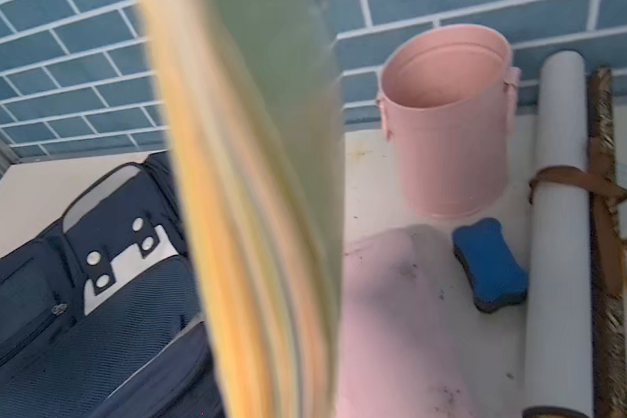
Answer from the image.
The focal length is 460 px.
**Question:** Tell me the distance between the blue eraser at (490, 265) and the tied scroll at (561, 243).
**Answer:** ~4.8cm.

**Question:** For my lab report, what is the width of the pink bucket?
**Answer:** ~10.2cm.

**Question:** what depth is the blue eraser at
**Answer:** ~35.0cm.

